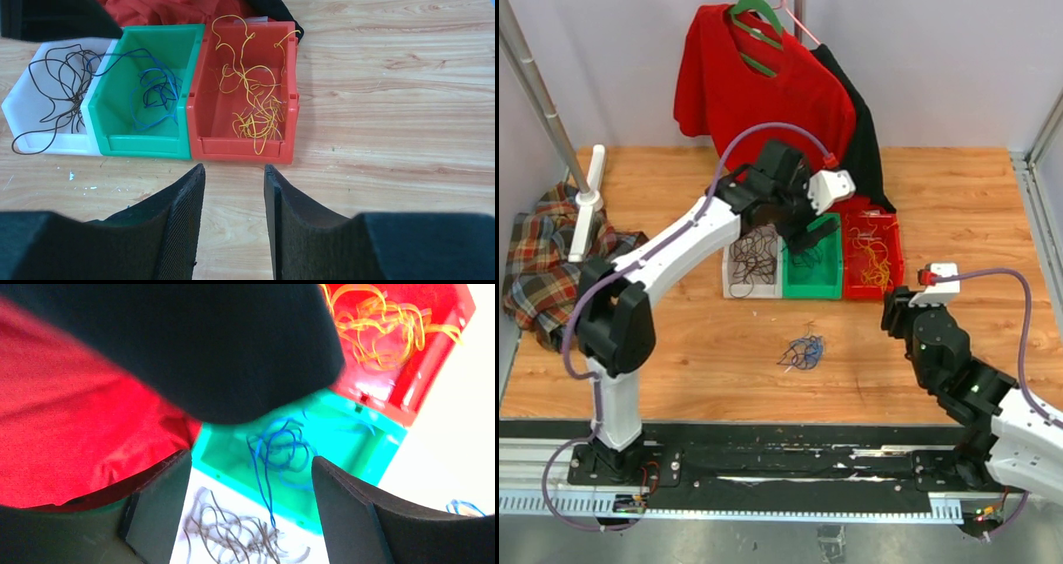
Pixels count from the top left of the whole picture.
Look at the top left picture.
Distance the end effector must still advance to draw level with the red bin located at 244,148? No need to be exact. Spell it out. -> ninety-seven millimetres
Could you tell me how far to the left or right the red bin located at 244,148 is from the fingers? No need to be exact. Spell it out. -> five millimetres to the right
